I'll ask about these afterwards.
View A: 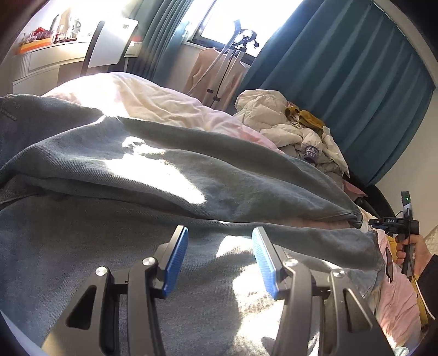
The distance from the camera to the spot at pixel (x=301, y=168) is 35.4 centimetres.
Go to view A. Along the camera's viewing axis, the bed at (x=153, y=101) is 31.3 centimetres out.
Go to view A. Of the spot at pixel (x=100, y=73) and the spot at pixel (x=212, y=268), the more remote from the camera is the spot at pixel (x=100, y=73).
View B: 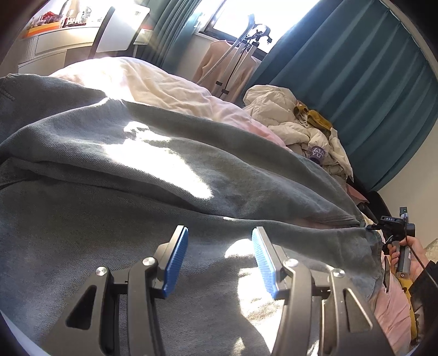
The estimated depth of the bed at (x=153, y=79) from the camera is 29.6 centimetres.
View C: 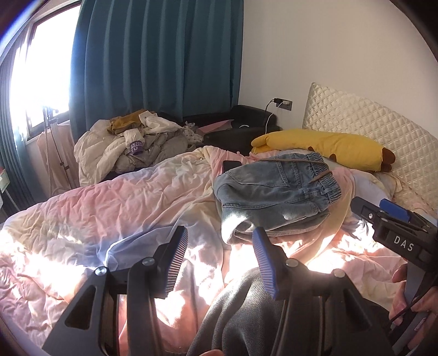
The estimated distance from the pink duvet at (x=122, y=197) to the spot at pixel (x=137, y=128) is 73.4 centimetres.
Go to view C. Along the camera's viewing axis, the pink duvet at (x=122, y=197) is 51.1 centimetres out.
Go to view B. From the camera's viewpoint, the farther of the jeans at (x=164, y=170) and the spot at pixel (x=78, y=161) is the jeans at (x=164, y=170).
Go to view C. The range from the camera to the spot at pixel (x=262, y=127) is 122.4 centimetres.
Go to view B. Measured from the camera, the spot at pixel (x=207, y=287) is 11.7 centimetres away.
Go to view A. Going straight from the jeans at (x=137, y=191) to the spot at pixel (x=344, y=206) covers 48.4 centimetres.
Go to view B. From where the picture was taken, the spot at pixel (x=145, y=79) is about 28.2 centimetres away.
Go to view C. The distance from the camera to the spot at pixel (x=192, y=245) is 38.2 centimetres.
